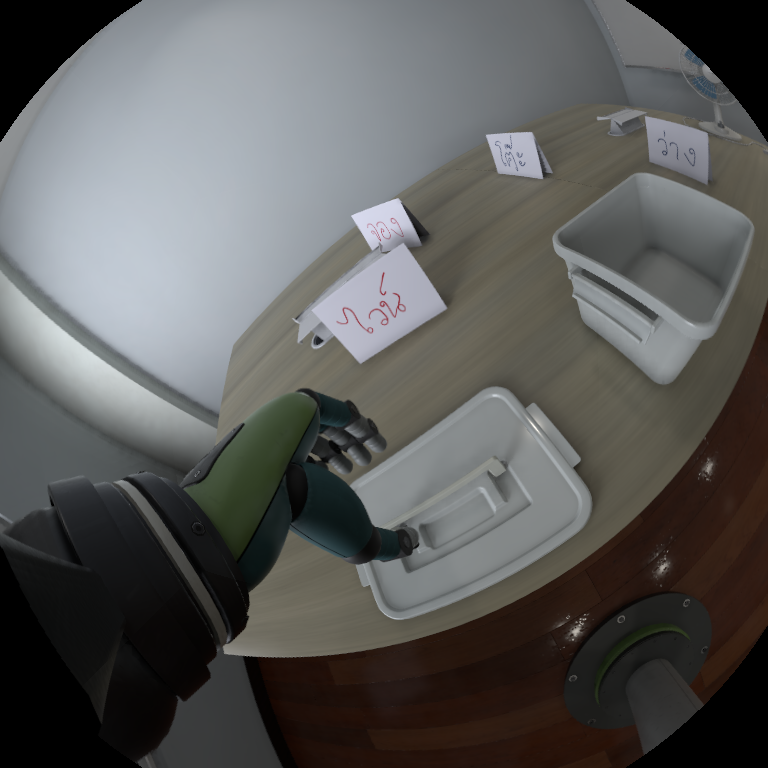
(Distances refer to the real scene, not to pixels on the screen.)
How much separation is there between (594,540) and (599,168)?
0.784 meters

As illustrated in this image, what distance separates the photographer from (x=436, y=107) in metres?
0.769

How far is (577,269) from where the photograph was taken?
0.639 feet

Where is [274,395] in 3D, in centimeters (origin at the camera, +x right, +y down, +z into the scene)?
(-26.4, 2.8, 62.4)

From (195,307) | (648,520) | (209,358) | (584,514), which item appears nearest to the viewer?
(584,514)

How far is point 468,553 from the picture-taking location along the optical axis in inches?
8.86

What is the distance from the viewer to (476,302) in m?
0.399

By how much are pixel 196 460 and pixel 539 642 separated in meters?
2.118

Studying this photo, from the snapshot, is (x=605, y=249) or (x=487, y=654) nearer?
(x=605, y=249)

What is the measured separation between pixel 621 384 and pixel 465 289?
0.952 feet

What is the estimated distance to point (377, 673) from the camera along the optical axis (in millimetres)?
685

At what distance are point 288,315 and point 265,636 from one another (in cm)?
86.8

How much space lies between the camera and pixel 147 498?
46 mm

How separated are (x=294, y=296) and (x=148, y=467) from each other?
1623 millimetres

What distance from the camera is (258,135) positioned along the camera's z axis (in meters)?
0.682

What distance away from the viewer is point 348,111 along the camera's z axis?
71.9cm

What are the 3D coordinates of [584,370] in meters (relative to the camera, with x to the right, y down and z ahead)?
(0.226, -0.015, 0.251)

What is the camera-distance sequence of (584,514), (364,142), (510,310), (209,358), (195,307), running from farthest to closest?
(209,358) > (195,307) > (364,142) > (510,310) > (584,514)

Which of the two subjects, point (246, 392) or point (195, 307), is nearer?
point (246, 392)

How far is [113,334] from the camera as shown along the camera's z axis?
3.013 ft

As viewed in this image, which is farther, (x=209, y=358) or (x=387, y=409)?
(x=209, y=358)

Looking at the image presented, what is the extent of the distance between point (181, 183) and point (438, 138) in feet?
3.753

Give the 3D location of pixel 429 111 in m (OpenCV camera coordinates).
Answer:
(0.205, -1.227, 0.781)
